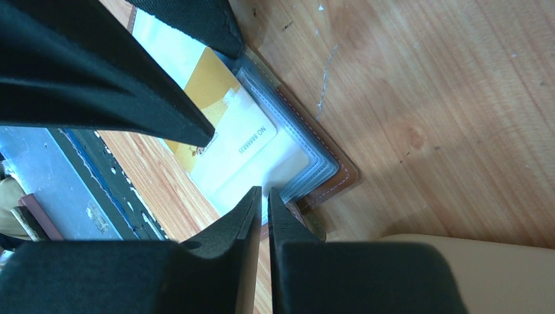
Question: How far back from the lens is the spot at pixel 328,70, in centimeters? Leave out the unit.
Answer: 12.0

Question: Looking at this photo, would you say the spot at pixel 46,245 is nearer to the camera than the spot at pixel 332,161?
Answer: yep

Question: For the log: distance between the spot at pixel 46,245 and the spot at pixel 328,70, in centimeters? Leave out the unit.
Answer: 11.0

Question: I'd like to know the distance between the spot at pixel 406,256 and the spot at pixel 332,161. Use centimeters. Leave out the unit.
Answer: 9.9

